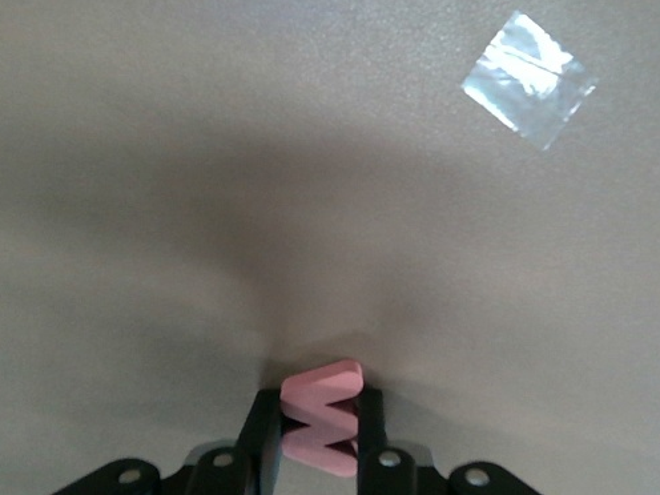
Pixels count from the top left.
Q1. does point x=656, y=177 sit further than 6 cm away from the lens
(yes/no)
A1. Yes

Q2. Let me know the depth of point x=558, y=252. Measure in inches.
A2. 6

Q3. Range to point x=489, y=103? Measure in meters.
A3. 0.14

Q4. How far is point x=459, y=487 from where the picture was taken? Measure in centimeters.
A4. 11

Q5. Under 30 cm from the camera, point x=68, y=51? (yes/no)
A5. Yes

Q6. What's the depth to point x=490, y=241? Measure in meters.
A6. 0.15

